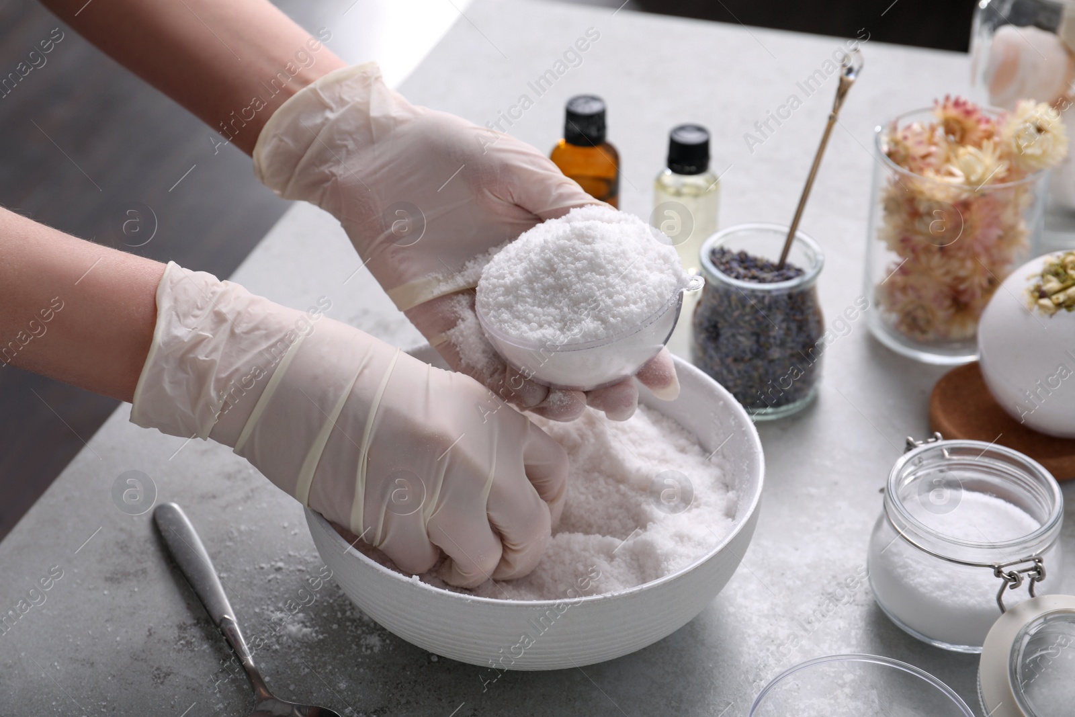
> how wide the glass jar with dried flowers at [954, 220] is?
Around 9.0 centimeters, I'd say.
